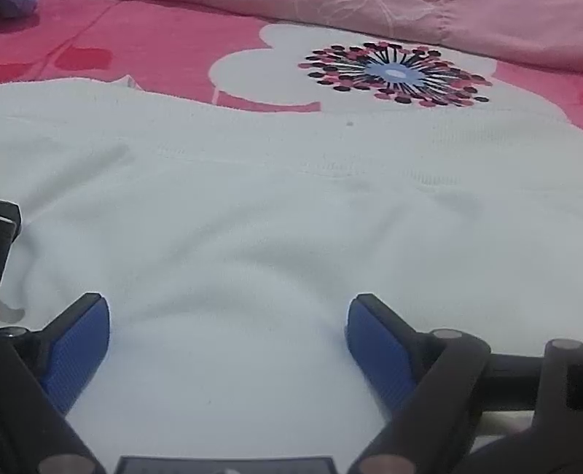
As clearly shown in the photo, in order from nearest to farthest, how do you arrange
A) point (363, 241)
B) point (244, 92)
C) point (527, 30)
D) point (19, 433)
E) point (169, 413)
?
point (19, 433), point (169, 413), point (363, 241), point (244, 92), point (527, 30)

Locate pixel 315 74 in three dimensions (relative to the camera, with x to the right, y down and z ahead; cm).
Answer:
(1.7, -11.0, 36.2)

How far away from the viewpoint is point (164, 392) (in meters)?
0.132

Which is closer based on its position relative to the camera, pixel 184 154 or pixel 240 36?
pixel 184 154

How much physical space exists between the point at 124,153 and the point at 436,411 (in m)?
0.180

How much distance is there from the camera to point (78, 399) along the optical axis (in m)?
0.127

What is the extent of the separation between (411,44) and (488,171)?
0.245 metres

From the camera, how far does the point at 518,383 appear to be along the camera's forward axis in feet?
0.302

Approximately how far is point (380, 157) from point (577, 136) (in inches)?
4.62

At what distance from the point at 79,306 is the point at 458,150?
17.5 centimetres

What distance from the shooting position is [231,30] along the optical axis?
432 mm

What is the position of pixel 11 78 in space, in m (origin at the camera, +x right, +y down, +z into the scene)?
(-0.196, -0.110, 0.336)

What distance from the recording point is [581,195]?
21.7 cm

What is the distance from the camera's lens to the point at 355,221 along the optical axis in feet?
0.630

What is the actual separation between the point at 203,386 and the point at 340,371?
1.42 inches

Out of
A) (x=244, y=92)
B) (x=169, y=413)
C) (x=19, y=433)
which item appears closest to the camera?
(x=19, y=433)

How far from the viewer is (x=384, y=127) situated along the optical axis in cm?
25.2

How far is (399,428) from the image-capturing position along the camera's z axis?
0.072m

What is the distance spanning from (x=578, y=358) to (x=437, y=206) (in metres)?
0.120

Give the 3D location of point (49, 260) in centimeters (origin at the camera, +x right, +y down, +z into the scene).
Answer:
(-8.0, 0.9, 16.9)

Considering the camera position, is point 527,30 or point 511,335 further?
point 527,30

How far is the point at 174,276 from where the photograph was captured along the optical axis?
0.166 m

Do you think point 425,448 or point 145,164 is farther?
point 145,164
